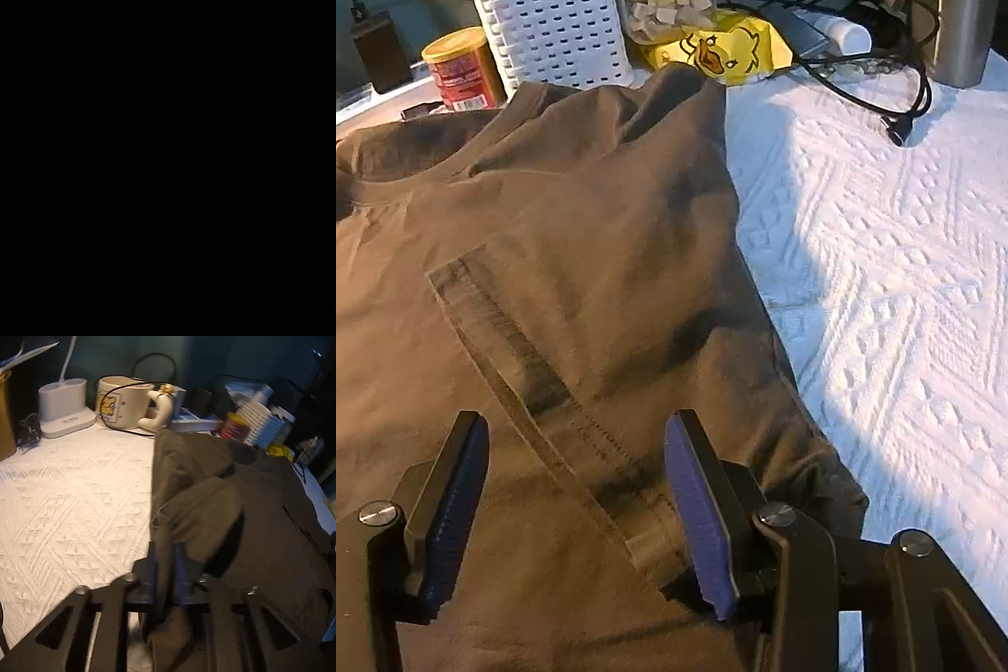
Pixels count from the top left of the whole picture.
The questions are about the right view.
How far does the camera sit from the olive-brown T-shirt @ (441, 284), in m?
0.217 m
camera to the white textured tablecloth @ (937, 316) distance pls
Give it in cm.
19.4 cm
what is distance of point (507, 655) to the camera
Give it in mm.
128 mm
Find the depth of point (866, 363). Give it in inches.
7.3 in
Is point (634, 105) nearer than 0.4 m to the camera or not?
Yes
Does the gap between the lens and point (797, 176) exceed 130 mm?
Yes
